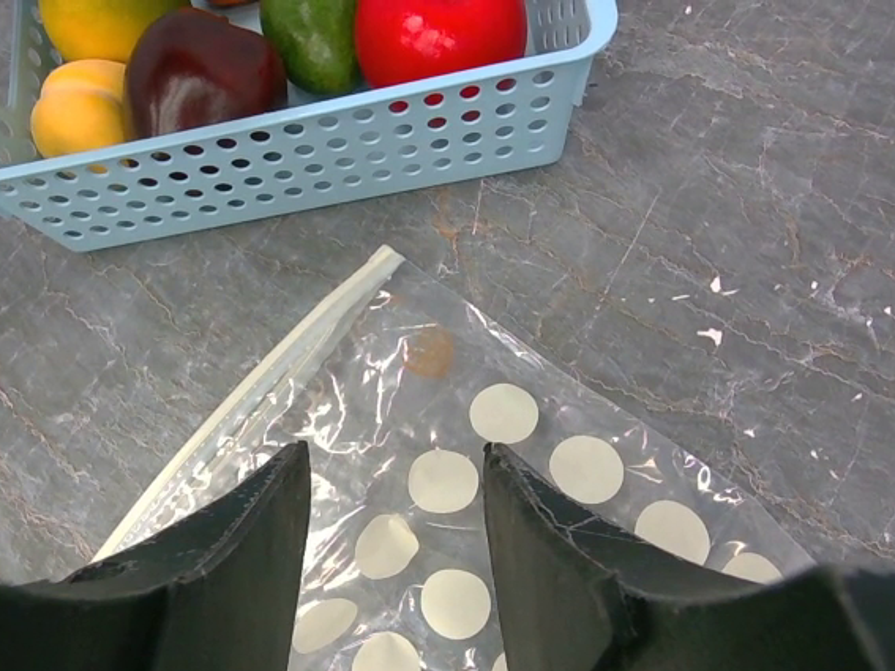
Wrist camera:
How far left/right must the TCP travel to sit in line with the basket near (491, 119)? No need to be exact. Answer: Looks like 4 cm right.
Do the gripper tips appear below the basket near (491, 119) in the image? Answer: Yes.
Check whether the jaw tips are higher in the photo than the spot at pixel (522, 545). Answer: Yes.
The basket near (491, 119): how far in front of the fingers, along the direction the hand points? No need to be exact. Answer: Something like 17 cm.
